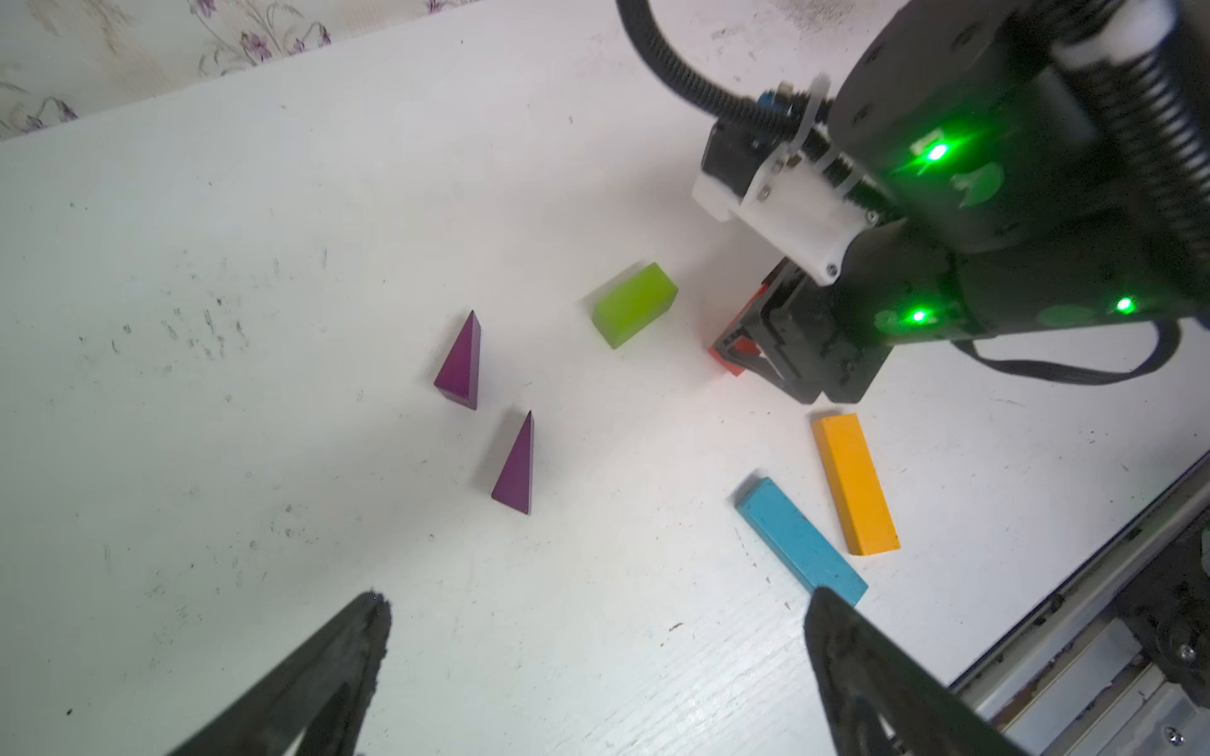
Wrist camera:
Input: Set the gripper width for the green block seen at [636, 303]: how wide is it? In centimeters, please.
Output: 3.5 centimetres
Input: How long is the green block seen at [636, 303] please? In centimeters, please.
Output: 6.5 centimetres
